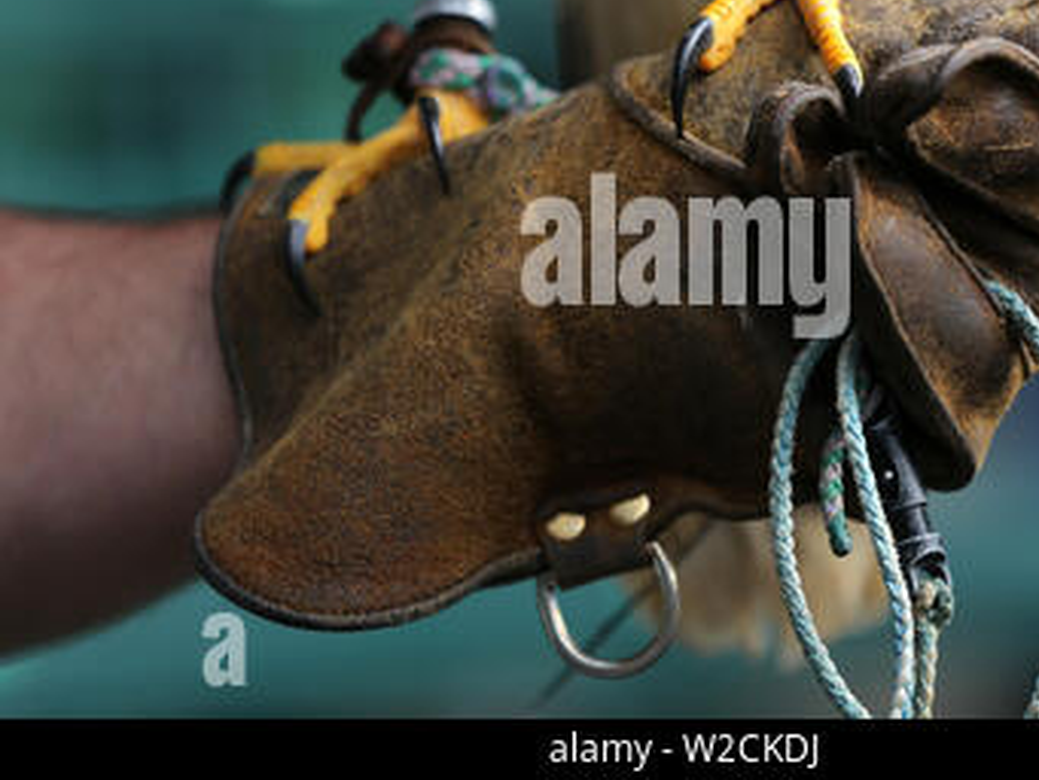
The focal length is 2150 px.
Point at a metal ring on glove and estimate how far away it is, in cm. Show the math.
Location: (613, 662)
Edge pixels: (553, 641), (677, 607)
Size in pixels = √((677 - 553)² + (641 - 607)²) = 129 px
Actual size ≈ 2.9 cm
Depth = focal length × actual size / size in pixels = 2150 × 2.9 / 129 = 48.3 cm
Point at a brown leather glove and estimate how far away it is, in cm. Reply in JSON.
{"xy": [680, 391], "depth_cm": 47.1}
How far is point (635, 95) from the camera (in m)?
0.479
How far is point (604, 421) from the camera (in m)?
0.481
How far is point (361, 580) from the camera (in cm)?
47.6
